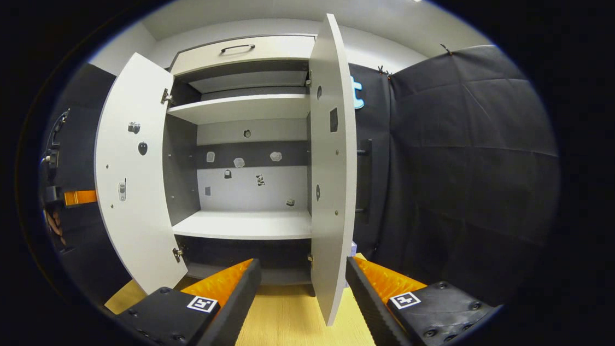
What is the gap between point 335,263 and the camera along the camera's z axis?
0.231 meters

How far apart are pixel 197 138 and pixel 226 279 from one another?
67.5 centimetres

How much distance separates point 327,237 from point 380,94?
998 mm

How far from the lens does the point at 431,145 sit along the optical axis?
27.02 inches

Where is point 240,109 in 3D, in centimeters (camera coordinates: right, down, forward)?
(-20.5, -22.8, 48.4)

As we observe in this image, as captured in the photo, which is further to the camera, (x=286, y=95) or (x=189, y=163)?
(x=189, y=163)

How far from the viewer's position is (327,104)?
0.266 metres

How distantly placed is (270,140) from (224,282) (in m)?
0.585

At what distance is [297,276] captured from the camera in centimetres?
48.4

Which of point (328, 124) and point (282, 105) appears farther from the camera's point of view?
point (282, 105)

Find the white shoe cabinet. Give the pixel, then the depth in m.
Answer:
[247,225], 0.495 m

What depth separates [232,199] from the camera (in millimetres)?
629

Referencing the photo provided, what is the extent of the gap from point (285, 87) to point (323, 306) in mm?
826

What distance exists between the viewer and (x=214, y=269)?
1.478 feet

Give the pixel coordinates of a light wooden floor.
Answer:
[288,321]

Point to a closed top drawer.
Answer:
[239, 50]

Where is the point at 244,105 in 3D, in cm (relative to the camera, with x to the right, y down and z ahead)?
(-18.4, -22.8, 46.0)

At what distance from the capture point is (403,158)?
2.798 ft

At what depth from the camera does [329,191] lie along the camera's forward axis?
26.6 cm

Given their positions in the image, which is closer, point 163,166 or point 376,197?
point 163,166
